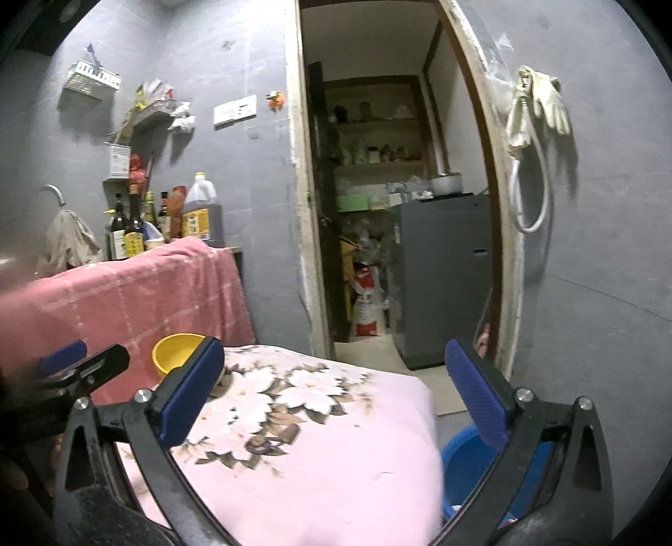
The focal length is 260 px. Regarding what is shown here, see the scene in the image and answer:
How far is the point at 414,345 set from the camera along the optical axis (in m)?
1.205

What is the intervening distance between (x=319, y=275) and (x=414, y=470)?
0.677 meters

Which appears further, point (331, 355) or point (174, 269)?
point (331, 355)

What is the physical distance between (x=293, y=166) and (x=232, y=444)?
30.05 inches

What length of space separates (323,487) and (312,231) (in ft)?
2.320

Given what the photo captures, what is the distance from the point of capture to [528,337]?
74.4cm

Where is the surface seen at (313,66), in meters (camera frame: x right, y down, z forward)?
(-0.131, -1.450, 1.446)

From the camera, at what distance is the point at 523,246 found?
708 millimetres

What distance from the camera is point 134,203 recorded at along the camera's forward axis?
67.2 cm

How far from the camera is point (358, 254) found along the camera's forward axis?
1760 millimetres

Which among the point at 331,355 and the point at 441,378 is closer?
the point at 331,355

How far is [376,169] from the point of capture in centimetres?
199.3

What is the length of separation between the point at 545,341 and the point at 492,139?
0.747 meters

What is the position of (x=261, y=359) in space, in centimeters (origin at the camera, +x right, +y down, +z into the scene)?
(-13.7, 18.3, 47.5)

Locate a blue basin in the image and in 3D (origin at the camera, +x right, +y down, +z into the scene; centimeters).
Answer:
(466,466), at (25.2, 37.2, 32.2)

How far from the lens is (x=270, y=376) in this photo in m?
0.423

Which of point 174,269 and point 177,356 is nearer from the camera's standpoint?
point 177,356

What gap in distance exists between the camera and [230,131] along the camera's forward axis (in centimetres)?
78.1
